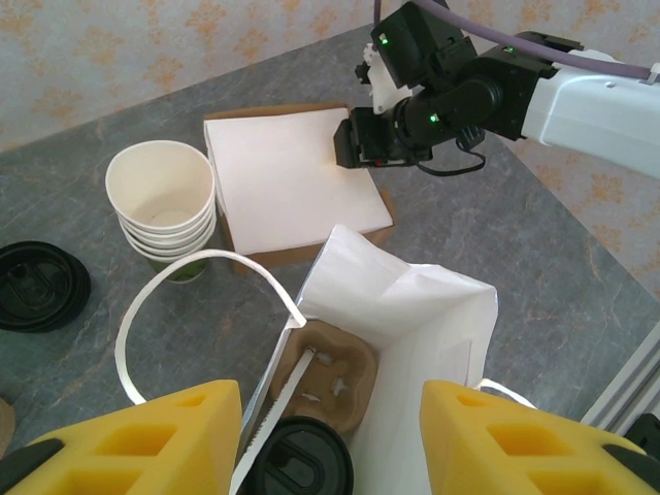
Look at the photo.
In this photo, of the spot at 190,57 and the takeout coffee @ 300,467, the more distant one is the spot at 190,57.
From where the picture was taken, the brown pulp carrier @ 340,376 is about 46.7 cm away.
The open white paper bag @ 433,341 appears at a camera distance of 31.5 cm.
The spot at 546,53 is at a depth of 29.3 cm.
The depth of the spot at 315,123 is 57.2 cm.
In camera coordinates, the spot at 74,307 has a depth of 41.8 cm.
